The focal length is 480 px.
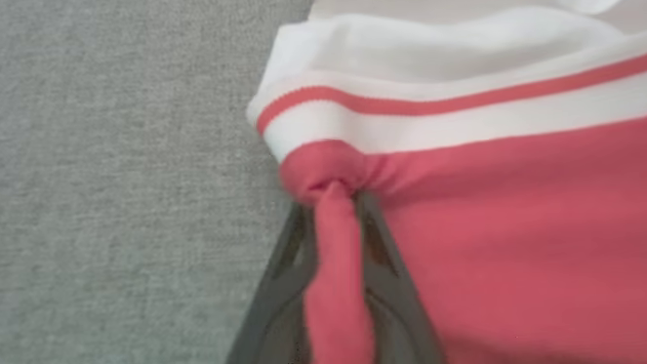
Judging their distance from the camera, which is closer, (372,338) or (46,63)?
(372,338)

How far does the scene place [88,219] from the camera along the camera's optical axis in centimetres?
10.5

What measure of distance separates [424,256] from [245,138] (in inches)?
2.01

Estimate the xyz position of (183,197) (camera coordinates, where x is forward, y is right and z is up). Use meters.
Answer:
(0.106, -0.031, -0.003)

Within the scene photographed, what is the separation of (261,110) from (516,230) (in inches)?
2.24

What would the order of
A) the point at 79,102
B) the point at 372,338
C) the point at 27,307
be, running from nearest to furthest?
1. the point at 372,338
2. the point at 27,307
3. the point at 79,102

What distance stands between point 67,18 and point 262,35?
0.07 meters

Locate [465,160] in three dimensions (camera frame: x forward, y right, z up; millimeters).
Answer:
(96, 29, 4)

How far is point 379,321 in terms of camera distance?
0.236ft

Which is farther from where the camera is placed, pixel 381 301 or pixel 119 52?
pixel 119 52

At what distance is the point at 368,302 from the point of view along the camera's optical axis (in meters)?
0.07

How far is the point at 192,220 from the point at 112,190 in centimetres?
2.1

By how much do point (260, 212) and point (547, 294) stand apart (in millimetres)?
58

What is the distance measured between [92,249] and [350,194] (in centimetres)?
5.6

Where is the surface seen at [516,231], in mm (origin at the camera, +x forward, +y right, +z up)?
(90, 37, -9)

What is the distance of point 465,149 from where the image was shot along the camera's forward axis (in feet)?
0.32

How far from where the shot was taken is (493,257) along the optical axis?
8.8cm

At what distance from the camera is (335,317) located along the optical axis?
2.81 inches

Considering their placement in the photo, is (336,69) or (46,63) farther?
(46,63)

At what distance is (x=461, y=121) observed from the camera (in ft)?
0.33

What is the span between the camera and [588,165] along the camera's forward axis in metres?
0.10

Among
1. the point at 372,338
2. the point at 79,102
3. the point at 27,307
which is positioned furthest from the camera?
the point at 79,102

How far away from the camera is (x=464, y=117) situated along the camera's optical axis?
101 millimetres
